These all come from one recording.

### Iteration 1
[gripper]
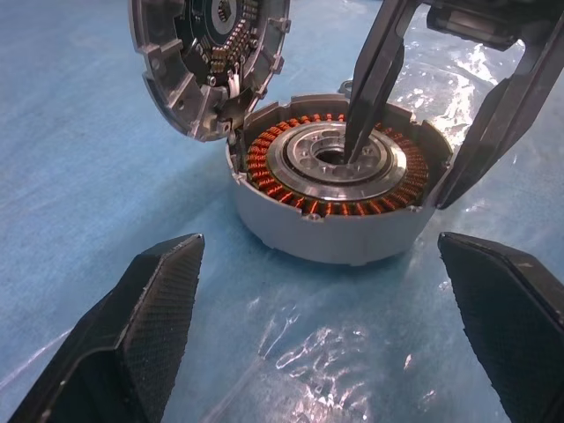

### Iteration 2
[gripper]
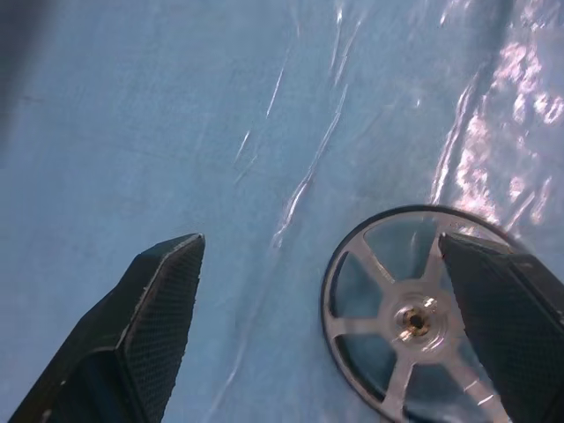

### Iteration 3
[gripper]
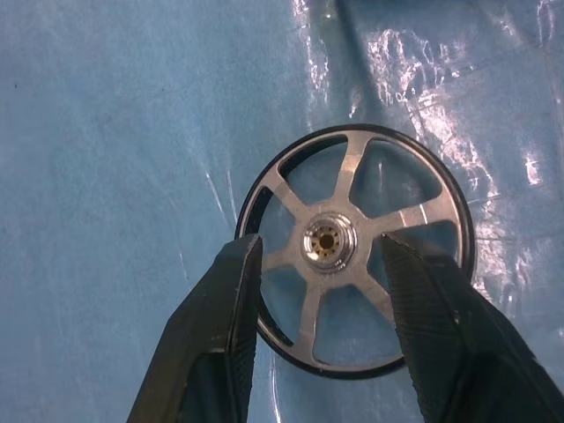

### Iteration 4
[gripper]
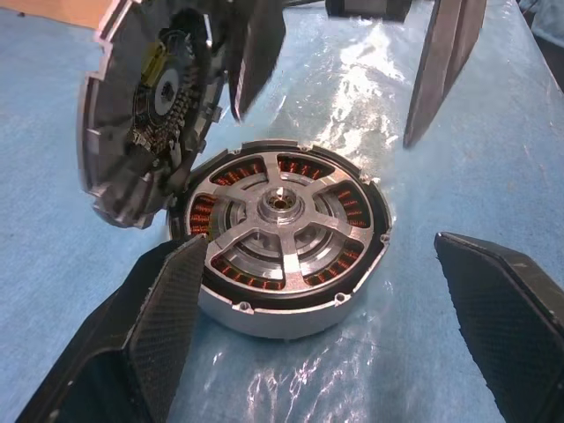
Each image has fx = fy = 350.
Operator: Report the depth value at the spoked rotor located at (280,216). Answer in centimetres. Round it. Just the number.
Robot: 14
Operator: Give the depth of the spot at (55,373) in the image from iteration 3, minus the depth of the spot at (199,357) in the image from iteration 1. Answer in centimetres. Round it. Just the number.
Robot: 9
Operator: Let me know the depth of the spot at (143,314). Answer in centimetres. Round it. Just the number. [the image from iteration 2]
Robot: 7
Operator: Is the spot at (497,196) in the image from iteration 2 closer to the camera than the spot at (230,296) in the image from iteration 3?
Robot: No
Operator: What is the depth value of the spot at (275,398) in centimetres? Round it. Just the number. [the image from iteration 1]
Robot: 11
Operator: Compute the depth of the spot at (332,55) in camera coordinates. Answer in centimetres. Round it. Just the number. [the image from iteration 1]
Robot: 28
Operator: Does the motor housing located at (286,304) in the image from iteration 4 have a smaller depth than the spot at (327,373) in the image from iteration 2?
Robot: Yes
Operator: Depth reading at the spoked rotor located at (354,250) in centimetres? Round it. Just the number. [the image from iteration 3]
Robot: 13
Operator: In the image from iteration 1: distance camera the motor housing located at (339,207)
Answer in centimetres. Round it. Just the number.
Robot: 13
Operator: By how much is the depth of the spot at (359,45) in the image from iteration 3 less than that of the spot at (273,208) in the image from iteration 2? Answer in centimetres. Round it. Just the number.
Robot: 5
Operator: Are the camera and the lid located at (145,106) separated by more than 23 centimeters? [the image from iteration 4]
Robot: No
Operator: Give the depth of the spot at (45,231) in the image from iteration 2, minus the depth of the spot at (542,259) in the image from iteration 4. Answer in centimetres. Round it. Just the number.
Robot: 7
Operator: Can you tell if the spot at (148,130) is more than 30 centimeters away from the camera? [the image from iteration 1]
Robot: No
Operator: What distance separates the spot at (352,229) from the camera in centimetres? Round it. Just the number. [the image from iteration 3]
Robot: 13
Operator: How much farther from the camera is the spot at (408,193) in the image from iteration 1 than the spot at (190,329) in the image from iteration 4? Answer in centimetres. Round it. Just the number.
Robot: 5
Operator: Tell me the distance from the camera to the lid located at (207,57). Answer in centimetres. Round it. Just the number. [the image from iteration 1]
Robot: 12
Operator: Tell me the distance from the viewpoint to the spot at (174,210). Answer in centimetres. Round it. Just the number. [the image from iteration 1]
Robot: 16
